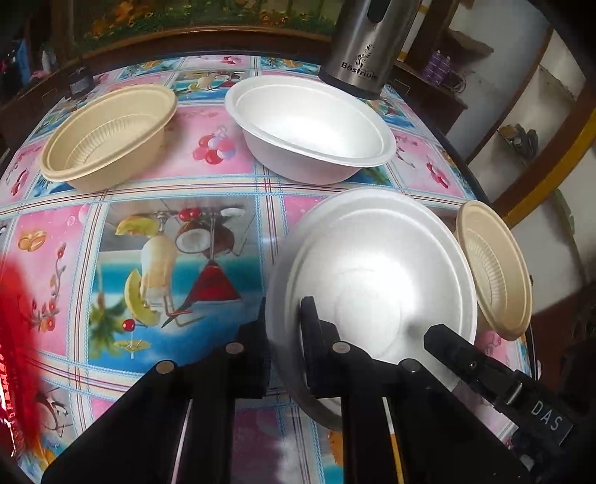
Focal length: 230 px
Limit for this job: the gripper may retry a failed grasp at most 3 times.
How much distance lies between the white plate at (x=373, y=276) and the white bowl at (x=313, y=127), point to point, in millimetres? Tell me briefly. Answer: About 169 millimetres.
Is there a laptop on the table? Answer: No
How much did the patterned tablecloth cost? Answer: Can't tell from the photo
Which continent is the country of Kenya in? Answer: Kenya is in Africa.
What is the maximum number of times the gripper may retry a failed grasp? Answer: The gripper may retry a failed grasp at most 3 times.
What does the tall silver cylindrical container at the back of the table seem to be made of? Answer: Metal
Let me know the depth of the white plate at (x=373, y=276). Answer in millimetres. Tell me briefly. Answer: Roughly 146 millimetres from the viewpoint.
